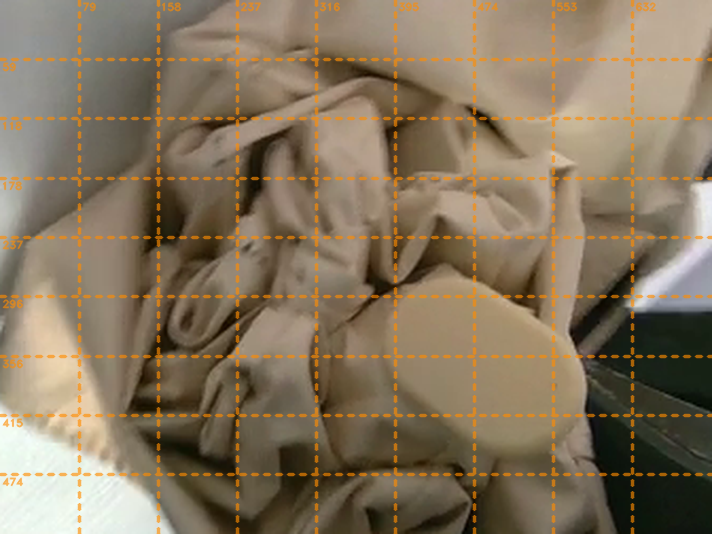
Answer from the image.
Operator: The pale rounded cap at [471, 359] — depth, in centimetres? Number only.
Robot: 9.3
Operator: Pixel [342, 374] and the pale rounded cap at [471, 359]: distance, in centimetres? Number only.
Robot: 1.6
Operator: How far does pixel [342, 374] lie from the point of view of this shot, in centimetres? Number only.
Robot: 10.1
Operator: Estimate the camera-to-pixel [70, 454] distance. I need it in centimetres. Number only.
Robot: 21.2
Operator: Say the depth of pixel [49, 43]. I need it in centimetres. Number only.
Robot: 10.9
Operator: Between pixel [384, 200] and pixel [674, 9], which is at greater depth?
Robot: pixel [674, 9]
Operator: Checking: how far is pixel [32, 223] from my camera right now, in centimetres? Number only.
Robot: 13.4
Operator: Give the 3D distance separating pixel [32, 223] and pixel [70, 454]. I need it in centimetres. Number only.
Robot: 9.8
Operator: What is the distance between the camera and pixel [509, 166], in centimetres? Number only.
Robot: 11.9
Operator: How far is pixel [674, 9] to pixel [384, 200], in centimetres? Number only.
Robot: 5.9
